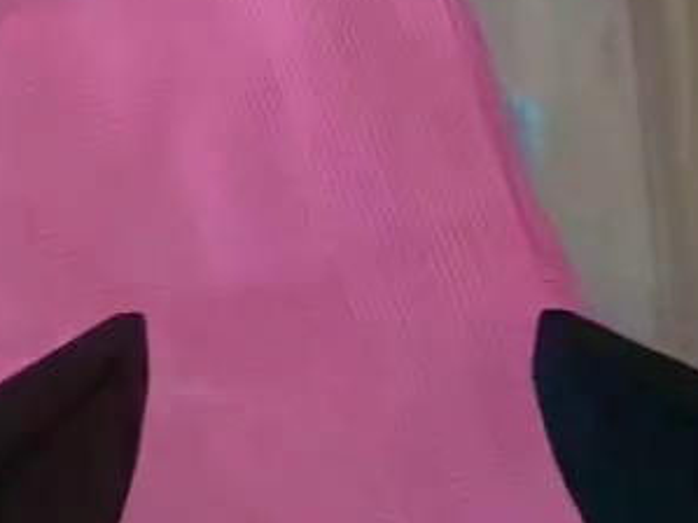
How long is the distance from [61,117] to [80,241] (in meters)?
0.028

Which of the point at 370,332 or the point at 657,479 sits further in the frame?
the point at 370,332

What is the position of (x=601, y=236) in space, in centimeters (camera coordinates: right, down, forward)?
(5.2, -0.5, 16.2)

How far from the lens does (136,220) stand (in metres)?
0.160

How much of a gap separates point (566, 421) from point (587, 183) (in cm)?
7.5

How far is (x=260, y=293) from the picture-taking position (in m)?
0.160

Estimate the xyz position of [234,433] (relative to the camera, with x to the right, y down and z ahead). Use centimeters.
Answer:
(-2.4, 3.6, 15.9)

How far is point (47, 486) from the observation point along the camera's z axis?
67mm

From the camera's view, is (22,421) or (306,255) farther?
(306,255)

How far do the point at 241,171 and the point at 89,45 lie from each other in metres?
0.045

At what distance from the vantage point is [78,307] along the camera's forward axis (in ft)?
0.524

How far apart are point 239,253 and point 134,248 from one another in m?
0.023

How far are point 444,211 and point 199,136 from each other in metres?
0.055

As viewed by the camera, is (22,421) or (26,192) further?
(26,192)

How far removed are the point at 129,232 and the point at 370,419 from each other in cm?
6.5

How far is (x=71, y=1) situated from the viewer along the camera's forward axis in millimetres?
162

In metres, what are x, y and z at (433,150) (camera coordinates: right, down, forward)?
(0.017, -0.024, 0.162)

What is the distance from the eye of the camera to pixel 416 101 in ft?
0.532

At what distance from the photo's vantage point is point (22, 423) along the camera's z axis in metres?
0.067

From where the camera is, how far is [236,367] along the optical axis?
159mm

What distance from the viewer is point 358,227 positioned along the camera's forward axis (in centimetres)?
16.1
